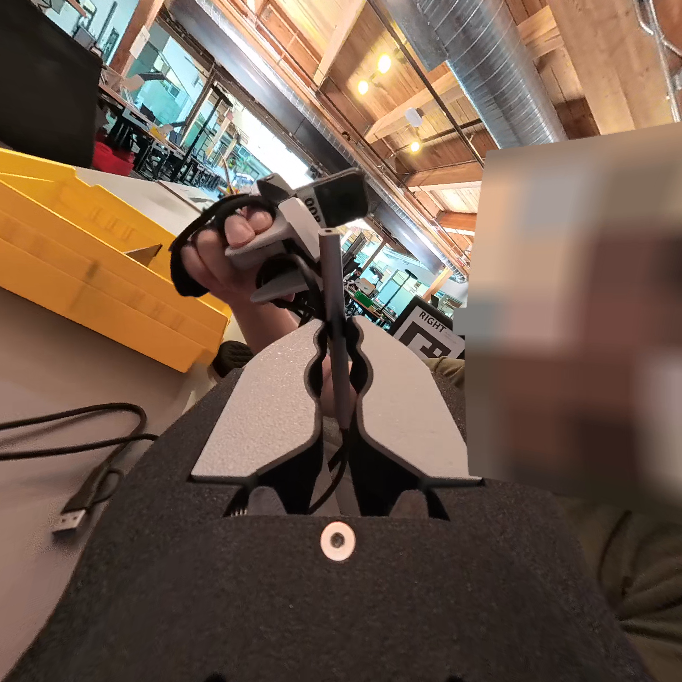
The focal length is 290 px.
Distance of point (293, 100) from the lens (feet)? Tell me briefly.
Point (293, 100) is at a depth of 16.0 feet.

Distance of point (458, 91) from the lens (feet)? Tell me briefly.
Point (458, 91) is at a depth of 9.6 feet.

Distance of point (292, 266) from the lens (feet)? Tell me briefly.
Point (292, 266) is at a depth of 0.7 feet.

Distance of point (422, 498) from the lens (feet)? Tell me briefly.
Point (422, 498) is at a depth of 0.2 feet.

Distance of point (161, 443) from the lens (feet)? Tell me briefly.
Point (161, 443) is at a depth of 0.2 feet.

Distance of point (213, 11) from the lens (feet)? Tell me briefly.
Point (213, 11) is at a depth of 13.7 feet.

